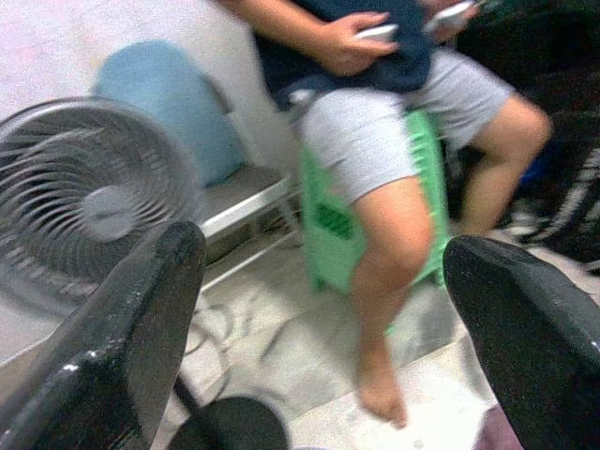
Operator: How far away does pixel [465, 416] sit from the point where this was shot, in millimetres? Leave out the unit.
Robot: 846
Operator: When you look at this picture and think about how far things are from the camera, which would you say is nearer, pixel [236, 202] or pixel [178, 189]?
Robot: pixel [178, 189]
Operator: Of pixel [392, 115] and pixel [262, 193], which lies nearer to the camera?
Robot: pixel [392, 115]
Operator: Report the depth value at pixel [262, 319]. [millimetres] Leave out the unit.
Robot: 1172
Operator: Distance between pixel [262, 193] and pixel [392, 115] please
[millimetres] Leave out the unit.
Robot: 459
Operator: What's the camera's distance to pixel [307, 360], in millimetres? Leave out the unit.
Robot: 1021
